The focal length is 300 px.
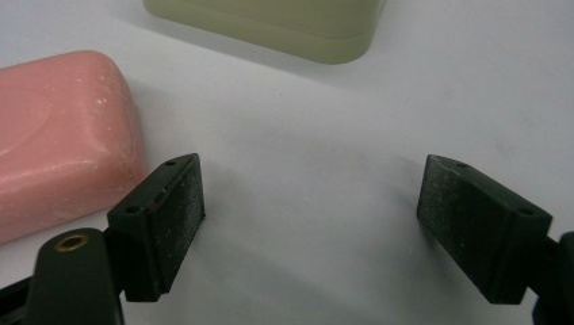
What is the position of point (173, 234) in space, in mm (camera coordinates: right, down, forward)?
(-27, 17, 70)

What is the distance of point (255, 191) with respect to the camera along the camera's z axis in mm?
107

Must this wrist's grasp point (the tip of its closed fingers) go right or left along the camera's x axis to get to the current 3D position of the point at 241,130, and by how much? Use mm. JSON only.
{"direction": "left", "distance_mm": 27}

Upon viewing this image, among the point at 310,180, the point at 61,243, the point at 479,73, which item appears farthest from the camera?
the point at 479,73

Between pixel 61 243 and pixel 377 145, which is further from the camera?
pixel 377 145

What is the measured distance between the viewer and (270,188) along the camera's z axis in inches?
4.24

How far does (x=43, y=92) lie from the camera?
0.090m

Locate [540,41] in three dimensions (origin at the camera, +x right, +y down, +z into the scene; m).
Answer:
(0.126, -0.060, 0.145)

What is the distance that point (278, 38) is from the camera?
13.4cm

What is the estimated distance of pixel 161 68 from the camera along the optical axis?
0.135 meters

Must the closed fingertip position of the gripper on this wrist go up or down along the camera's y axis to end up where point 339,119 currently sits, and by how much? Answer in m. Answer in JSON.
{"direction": "up", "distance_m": 0.024}

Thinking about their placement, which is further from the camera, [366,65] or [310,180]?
[366,65]

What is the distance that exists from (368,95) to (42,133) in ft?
0.383

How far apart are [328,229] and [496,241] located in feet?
0.161

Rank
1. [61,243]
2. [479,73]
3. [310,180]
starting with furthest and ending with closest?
[479,73] → [310,180] → [61,243]

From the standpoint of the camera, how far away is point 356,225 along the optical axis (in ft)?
0.332

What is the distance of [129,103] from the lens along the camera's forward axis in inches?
4.22

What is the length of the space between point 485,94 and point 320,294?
11.1cm

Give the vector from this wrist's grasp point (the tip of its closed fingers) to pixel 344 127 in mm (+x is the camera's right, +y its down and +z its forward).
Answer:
(15, -20, 8)

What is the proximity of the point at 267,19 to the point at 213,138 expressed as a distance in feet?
0.190

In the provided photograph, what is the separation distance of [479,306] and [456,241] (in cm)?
3.2

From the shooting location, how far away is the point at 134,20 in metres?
0.150

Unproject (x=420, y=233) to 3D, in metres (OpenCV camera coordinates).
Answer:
(0.046, 0.024, 0.100)

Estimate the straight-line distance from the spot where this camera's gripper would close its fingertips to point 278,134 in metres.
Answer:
0.022

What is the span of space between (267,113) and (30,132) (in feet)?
0.254

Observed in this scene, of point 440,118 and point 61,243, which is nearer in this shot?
point 61,243

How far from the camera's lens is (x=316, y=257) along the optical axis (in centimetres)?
9.6
